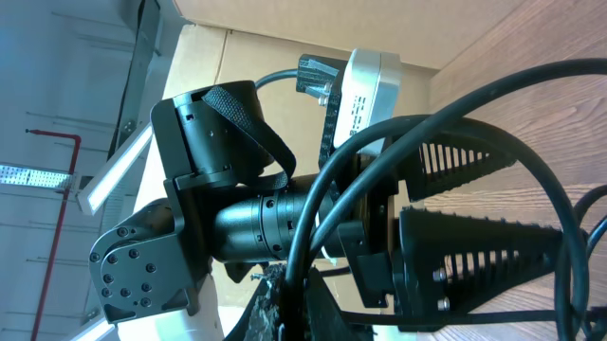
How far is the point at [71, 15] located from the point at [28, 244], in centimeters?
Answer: 307.4 cm
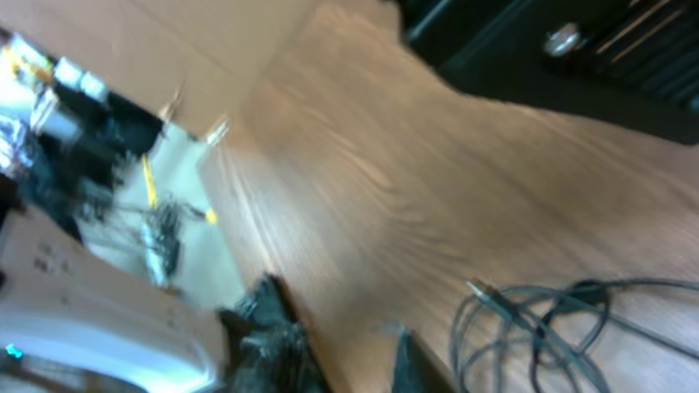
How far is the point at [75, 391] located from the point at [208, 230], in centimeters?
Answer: 105.2 cm
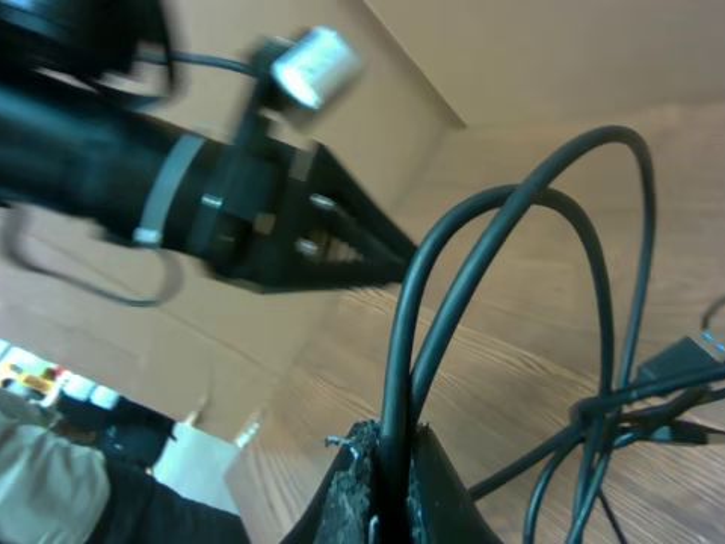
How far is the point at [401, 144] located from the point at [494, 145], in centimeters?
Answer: 21.4 cm
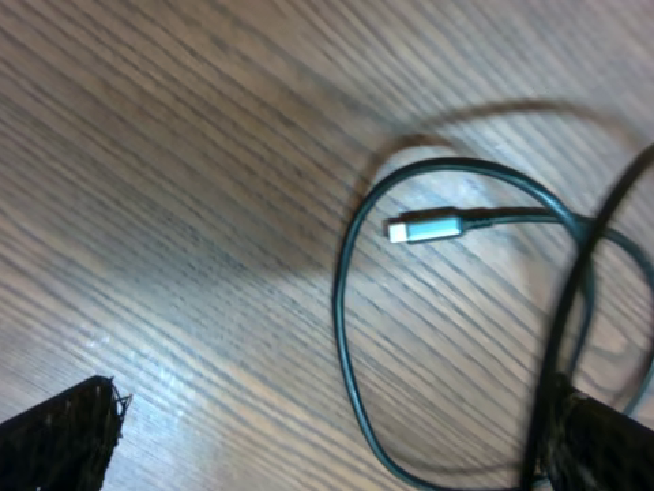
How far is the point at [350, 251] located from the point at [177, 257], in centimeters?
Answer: 7.0 cm
